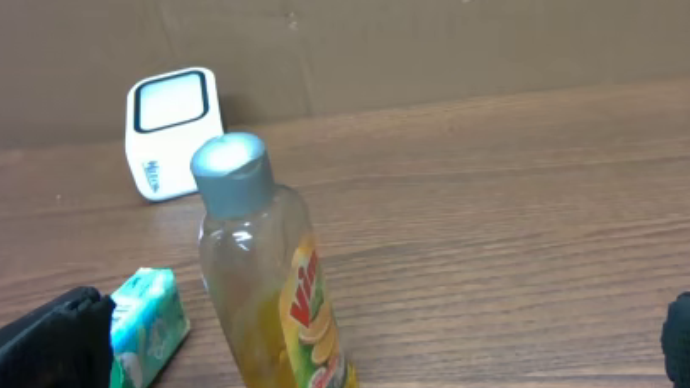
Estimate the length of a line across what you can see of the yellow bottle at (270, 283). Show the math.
Actual span ≈ 4.8 cm
Endpoints: (212, 301), (319, 269)
Span in the image = √((319 - 212)² + (301 - 269)²) = 112 px
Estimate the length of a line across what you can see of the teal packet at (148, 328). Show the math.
Actual span ≈ 5.8 cm
Endpoints: (130, 277), (162, 368)
Span in the image = √((162 - 130)² + (368 - 277)²) = 96 px
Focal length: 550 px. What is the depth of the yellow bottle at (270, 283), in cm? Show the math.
Depth = focal length × actual span / span in the image = 550 × 4.8 / 112 = 23.6 cm
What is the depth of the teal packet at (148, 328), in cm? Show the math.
Depth = focal length × actual span / span in the image = 550 × 5.8 / 96 = 33.2 cm
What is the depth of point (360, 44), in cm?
62.5
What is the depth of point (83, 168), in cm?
62.7
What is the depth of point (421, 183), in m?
0.486
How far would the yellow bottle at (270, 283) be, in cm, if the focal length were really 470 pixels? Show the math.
Depth = focal length × actual span / span in the image = 470 × 4.8 / 112 = 20.1 cm
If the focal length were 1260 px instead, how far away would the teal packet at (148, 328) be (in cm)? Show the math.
Depth = focal length × actual span / span in the image = 1260 × 5.8 / 96 = 76.1 cm
